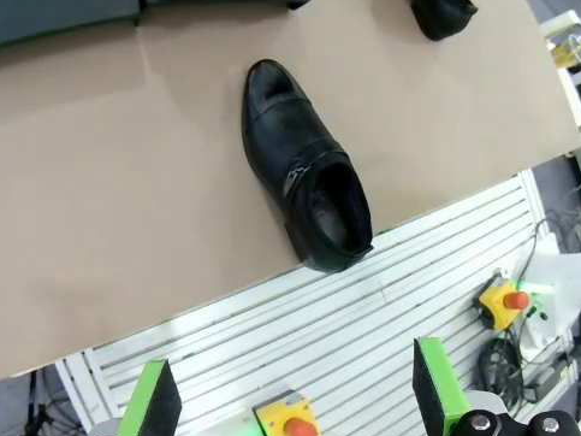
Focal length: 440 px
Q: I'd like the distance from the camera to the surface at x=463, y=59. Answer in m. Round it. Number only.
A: 0.72
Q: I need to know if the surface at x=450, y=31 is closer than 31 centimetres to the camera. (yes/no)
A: no
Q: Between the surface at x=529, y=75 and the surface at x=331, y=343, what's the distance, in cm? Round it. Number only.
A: 69
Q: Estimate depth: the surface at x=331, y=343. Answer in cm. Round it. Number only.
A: 69
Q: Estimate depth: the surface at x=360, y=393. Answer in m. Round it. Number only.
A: 0.70
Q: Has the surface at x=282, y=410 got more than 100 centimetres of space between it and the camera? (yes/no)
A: no
